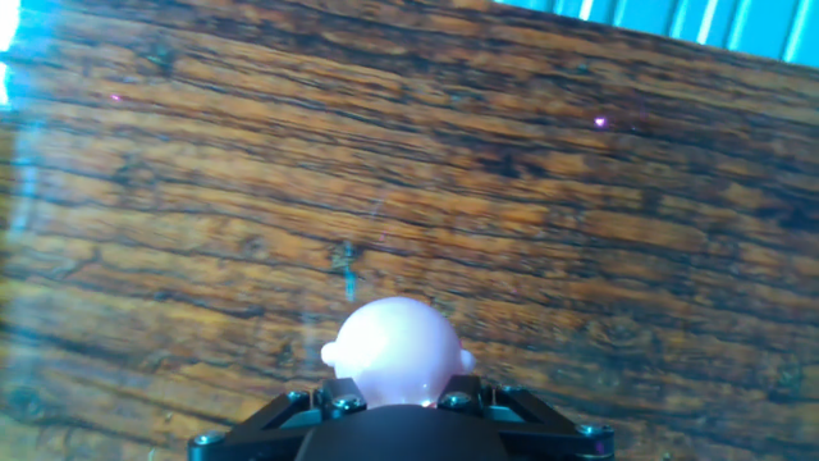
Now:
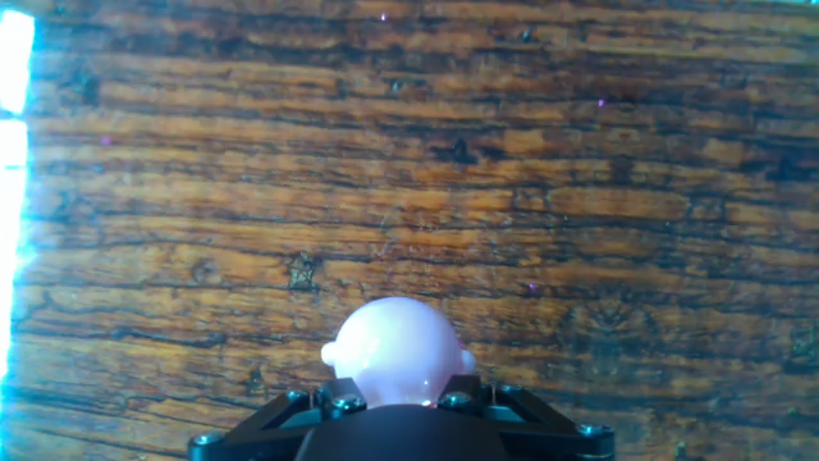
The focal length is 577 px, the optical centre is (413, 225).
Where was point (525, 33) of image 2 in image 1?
[581, 65]
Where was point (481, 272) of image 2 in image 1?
[509, 278]
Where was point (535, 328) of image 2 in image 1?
[551, 335]
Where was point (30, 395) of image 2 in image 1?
[68, 343]
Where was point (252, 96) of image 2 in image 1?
[321, 89]
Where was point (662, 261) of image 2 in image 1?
[674, 288]
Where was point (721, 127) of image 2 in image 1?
[744, 173]
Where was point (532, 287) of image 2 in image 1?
[554, 298]
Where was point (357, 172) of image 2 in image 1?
[408, 172]
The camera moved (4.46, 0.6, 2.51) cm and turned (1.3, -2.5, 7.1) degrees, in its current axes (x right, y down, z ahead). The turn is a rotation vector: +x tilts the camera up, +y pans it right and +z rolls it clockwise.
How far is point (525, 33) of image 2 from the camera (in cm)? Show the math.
In image 1: (581, 65)
Lens distortion: small
With the camera's turn undone = (581, 65) rotated by (-1.3, 2.5, -7.1) degrees = (587, 56)
Shift in x = 587 - 525 = 62 px
Pixels from centre = 587 - 413 = 174 px
Depth = (focal length · move right - pixels from centre · move ahead) / shift = (577 · 4.46 - 174 · 2.51) / 62 = (2573.42 - 436.74) / 62 = 2136.68 / 62 = 34.5 cm
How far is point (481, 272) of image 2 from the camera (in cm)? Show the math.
In image 1: (509, 278)
Lens distortion: small
With the camera's turn undone = (509, 278) rotated by (-1.3, 2.5, -7.1) degrees = (542, 278)
Shift in x = 542 - 481 = 61 px
Pixels from centre = 542 - 413 = 129 px
Depth = (focal length · move right - pixels from centre · move ahead) / shift = (577 · 4.46 - 129 · 2.51) / 61 = (2573.42 - 323.79) / 61 = 2249.63 / 61 = 36.9 cm
